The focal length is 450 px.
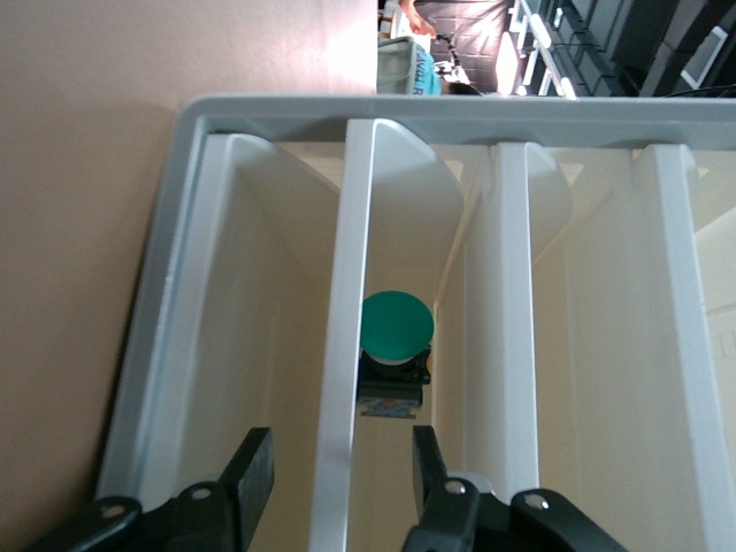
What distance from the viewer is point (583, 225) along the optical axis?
257 mm

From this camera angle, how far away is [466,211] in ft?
0.794

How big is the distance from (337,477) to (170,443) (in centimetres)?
6.6

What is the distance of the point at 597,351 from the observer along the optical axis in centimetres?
23.3

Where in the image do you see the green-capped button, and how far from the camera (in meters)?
(398, 327), 0.204 meters

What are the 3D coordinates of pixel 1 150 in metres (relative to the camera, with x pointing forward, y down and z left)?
(0.117, -0.035, 0.097)

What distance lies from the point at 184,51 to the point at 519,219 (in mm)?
170

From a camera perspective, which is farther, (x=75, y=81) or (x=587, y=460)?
(x=587, y=460)

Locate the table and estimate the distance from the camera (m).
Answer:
(69,230), 0.142 m

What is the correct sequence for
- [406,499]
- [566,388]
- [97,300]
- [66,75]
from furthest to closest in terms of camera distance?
[406,499] → [566,388] → [97,300] → [66,75]

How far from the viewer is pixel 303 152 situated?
0.726 ft

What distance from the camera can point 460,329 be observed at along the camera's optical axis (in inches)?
10.29

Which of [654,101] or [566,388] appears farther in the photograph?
[566,388]

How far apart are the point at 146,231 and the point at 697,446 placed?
0.739ft

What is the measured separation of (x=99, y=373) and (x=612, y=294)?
0.752 feet

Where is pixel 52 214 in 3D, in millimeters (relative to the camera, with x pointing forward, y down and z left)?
(134, -20, 97)

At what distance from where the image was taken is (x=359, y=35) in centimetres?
86.6

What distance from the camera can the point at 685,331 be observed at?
6.66 inches

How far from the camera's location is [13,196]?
0.121 m
